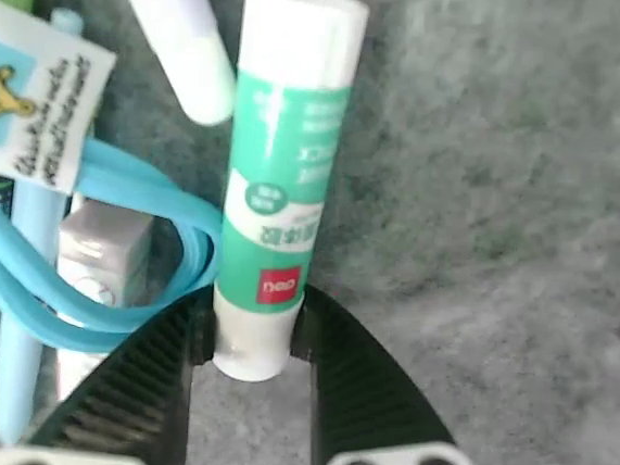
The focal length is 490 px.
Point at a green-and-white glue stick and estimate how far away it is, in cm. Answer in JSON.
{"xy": [302, 35], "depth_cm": 7.1}
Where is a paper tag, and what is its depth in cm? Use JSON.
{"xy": [15, 85], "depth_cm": 8.1}
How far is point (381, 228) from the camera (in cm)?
11.2
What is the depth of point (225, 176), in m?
0.110
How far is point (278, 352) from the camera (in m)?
0.114
